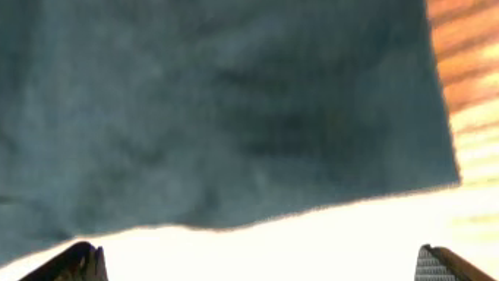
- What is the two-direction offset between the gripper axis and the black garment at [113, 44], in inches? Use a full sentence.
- The sideways and vertical offset from the gripper's axis to the black garment at [113, 44] is 1.5 inches to the left and 1.2 inches up.
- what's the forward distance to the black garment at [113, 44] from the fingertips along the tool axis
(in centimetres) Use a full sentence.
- Only counting the approach direction, the black garment at [113, 44] is forward of the fingertip plane by 4.4 centimetres.
